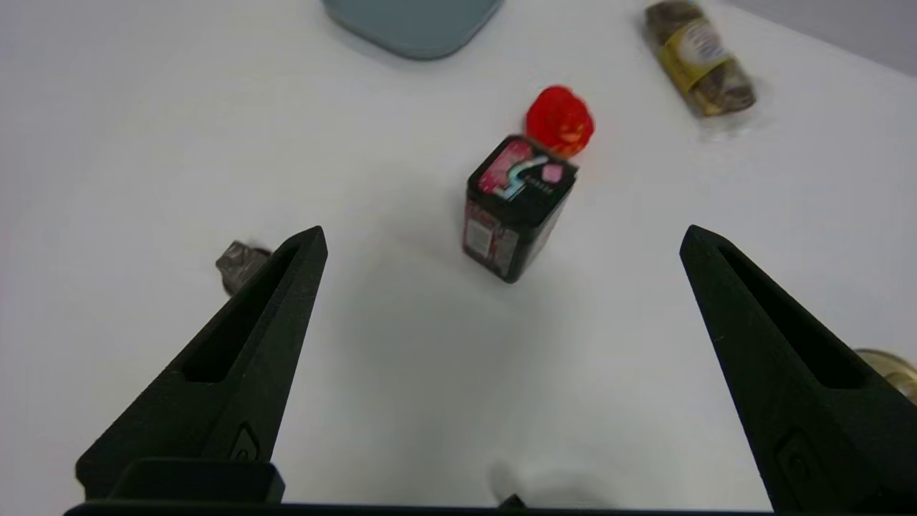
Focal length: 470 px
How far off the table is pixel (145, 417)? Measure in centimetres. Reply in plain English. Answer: Its height is 19.9 centimetres.
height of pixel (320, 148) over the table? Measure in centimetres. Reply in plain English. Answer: It's 0.0 centimetres up.
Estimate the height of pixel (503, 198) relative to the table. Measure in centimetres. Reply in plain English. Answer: Its height is 8.1 centimetres.
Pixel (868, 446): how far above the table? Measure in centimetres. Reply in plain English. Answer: It's 20.4 centimetres up.
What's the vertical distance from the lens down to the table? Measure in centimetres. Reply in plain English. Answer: The camera is at 26.9 centimetres.
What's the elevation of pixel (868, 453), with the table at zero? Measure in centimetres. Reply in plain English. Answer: It's 20.5 centimetres up.
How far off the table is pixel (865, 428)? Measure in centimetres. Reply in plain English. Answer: Its height is 20.3 centimetres.
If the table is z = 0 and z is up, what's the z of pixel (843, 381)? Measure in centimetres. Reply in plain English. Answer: Its height is 19.5 centimetres.
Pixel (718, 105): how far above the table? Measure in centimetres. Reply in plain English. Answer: It's 1.8 centimetres up.
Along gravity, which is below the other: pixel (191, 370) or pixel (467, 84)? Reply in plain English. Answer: Pixel (467, 84) is lower.
